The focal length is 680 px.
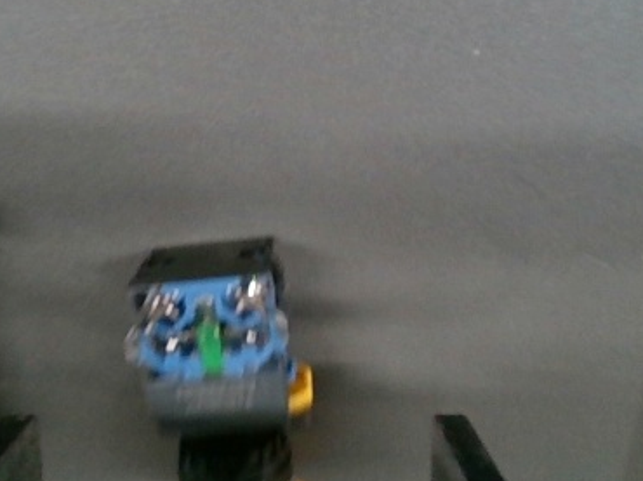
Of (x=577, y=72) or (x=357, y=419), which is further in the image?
(x=357, y=419)

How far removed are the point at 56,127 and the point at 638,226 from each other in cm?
15.0

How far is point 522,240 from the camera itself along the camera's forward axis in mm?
179

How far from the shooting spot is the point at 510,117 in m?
0.17

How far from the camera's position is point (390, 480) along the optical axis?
0.20 m

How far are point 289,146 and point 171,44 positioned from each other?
38mm

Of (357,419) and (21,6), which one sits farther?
(357,419)

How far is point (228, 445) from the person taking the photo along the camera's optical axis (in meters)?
0.17

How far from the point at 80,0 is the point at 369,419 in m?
0.14

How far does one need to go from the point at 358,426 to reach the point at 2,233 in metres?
0.11

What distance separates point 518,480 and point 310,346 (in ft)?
0.24

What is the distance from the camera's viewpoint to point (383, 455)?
7.81 inches

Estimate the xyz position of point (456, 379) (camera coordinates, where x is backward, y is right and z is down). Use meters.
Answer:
(-0.191, 0.037, 0.038)

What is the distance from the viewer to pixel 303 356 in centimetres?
18.7

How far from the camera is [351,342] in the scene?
0.611 feet

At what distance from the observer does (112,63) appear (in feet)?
0.51

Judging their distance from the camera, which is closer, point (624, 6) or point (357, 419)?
point (624, 6)

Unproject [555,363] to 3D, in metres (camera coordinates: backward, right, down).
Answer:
(-0.191, 0.063, 0.033)

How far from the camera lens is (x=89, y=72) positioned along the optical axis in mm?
157

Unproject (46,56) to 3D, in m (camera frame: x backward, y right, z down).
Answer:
(-0.155, -0.066, -0.044)

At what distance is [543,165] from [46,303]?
0.440 ft
